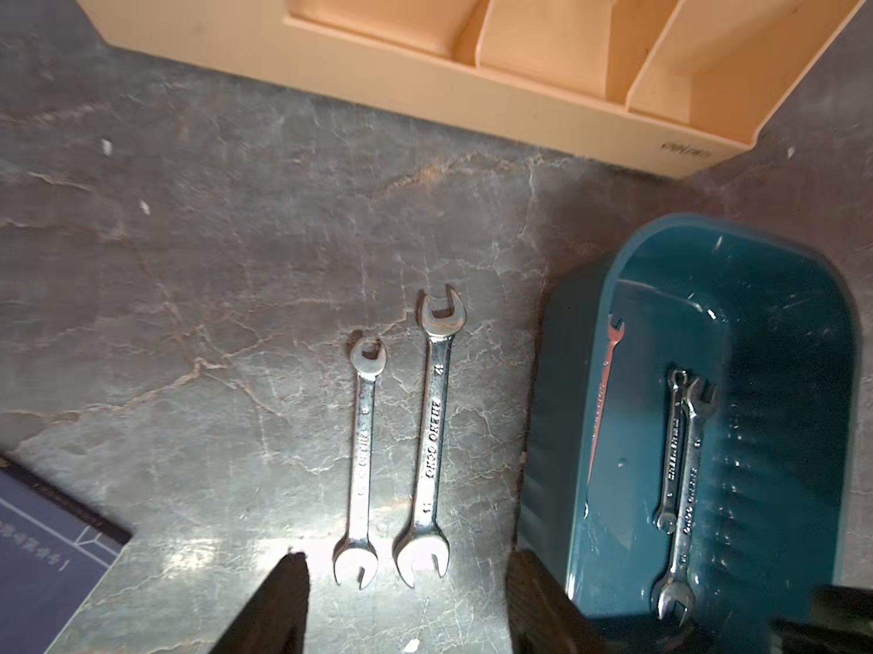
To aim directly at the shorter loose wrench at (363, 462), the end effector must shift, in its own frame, down.
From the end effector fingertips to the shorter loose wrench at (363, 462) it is 11.5 centimetres.
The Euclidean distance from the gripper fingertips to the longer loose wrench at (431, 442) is 12.1 centimetres.
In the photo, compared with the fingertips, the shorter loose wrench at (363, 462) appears higher.
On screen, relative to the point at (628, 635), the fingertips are higher.
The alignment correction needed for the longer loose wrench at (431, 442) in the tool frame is 1.3 centimetres right and 5.2 centimetres down.
